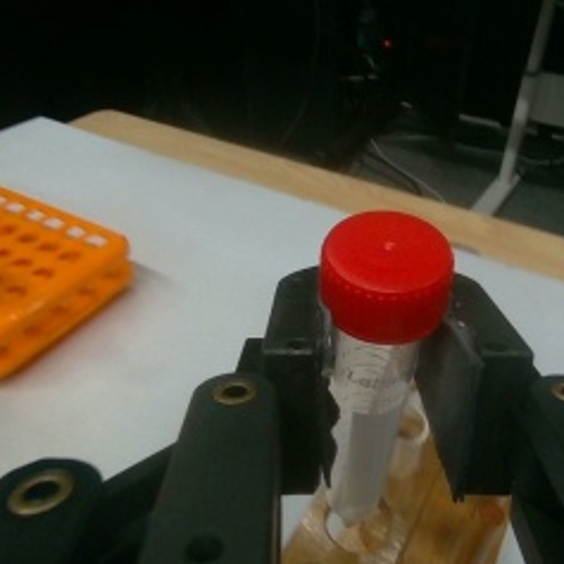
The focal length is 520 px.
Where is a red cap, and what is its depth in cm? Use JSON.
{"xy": [384, 255], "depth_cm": 8.1}
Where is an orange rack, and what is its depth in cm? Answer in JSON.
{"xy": [48, 267], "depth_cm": 34.4}
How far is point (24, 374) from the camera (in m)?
0.332
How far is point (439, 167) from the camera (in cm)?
188.0
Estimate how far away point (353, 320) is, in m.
0.081
